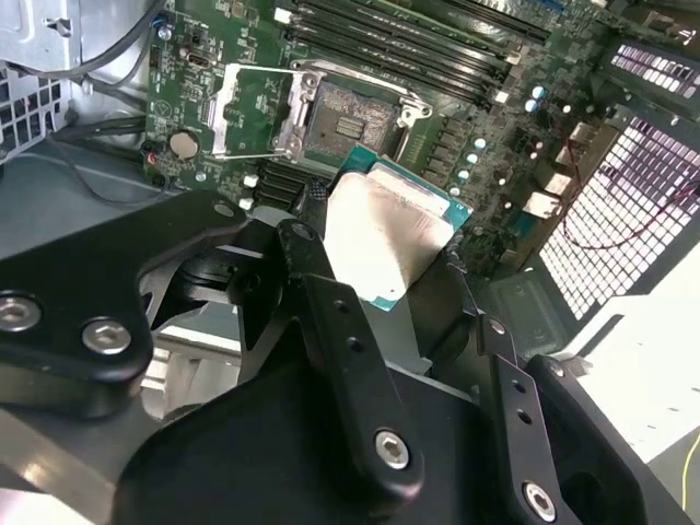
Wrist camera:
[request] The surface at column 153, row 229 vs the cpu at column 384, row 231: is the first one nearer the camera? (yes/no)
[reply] Yes.
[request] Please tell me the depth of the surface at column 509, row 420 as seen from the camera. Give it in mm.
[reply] 80mm.
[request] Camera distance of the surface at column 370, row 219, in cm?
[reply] 13.7cm.
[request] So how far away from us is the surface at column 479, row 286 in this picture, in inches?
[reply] 14.0in.
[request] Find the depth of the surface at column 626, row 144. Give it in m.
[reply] 0.268m.
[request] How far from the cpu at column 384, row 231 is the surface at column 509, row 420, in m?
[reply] 0.074m.
